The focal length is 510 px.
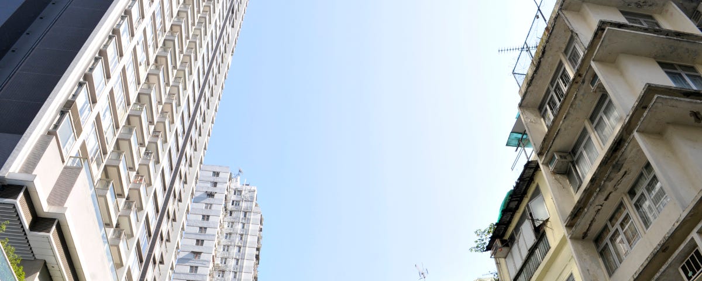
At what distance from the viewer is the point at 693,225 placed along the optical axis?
34.9 feet

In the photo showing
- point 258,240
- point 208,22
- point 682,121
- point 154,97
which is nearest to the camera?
point 682,121

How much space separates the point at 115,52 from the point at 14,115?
6.01 m

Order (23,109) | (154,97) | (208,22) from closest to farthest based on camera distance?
(23,109), (154,97), (208,22)

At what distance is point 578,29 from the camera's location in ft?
53.4

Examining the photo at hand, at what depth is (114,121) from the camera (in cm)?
2367

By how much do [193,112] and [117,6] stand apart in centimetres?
1684

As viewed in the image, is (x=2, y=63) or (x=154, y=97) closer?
(x=2, y=63)

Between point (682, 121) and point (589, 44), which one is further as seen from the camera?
point (589, 44)

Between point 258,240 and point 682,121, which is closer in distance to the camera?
point 682,121

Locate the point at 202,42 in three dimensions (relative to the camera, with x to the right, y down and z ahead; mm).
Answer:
(-11186, -7362, 38031)

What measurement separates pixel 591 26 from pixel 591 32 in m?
0.22

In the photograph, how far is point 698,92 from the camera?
40.4ft

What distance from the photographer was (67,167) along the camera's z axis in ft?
60.3

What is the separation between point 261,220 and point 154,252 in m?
48.5

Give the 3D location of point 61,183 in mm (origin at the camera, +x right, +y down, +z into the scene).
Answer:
(-10111, 1500, 17656)

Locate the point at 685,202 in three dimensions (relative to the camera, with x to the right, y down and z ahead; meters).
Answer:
(7.11, 1.31, 10.76)

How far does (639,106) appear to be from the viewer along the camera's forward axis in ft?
40.5

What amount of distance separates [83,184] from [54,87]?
12.1ft

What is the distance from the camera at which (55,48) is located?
20531mm

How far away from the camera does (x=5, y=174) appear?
15.3 m

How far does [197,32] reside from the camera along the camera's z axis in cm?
3622

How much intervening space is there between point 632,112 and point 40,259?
18326 millimetres
